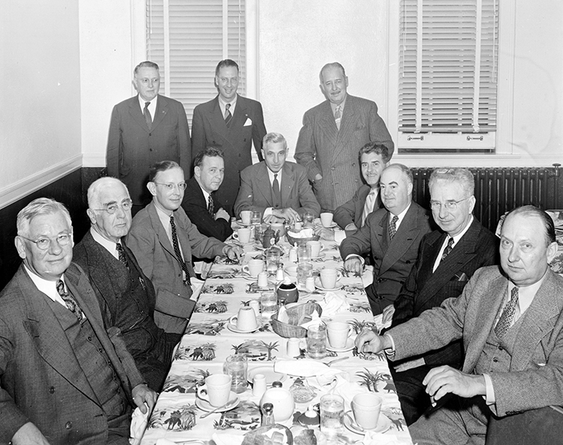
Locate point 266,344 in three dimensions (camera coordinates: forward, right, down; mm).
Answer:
(2883, -63, 522)

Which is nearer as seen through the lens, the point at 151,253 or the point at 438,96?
the point at 151,253

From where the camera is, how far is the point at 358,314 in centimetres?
328

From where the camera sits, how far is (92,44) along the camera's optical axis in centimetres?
743

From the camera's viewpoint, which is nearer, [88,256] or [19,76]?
[88,256]

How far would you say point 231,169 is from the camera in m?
6.80

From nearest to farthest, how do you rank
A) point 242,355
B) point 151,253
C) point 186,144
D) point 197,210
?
point 242,355 → point 151,253 → point 197,210 → point 186,144

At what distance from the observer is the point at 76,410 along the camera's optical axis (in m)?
2.62

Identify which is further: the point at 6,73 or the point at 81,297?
the point at 6,73

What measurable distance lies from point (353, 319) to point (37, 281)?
1.44 m

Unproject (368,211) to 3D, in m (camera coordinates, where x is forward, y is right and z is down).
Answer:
(5.52, 0.72, -0.09)

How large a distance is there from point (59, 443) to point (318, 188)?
14.8ft

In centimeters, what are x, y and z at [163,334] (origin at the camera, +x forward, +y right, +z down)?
(374, -66, 62)

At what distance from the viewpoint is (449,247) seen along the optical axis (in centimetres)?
368

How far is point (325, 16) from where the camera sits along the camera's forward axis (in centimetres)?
733

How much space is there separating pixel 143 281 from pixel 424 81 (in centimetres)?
486

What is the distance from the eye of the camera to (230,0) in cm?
736

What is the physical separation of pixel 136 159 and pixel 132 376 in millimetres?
4057

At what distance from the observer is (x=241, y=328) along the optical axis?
3053 millimetres

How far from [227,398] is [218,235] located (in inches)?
117

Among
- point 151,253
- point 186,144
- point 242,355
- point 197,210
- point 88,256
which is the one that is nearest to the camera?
point 242,355

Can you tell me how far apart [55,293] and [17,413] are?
54cm

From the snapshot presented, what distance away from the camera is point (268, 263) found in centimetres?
414
